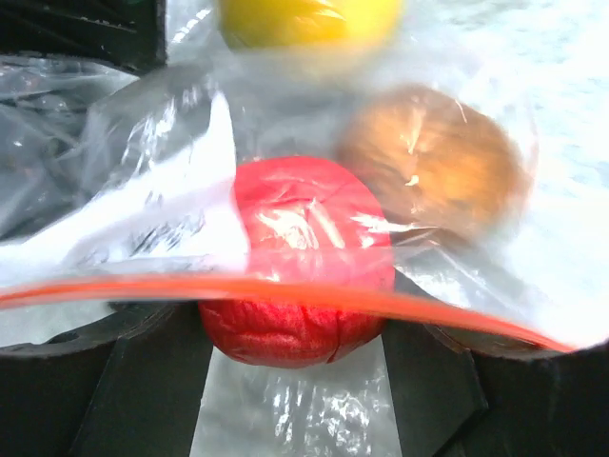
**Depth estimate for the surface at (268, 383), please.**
16.3 cm from the camera.

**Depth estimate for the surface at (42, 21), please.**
11.9 cm from the camera.

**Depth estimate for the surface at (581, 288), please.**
15.9 cm from the camera.

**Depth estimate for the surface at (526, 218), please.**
16.4 cm from the camera.

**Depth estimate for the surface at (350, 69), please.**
17.3 cm from the camera.

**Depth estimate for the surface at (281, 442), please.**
16.0 cm from the camera.

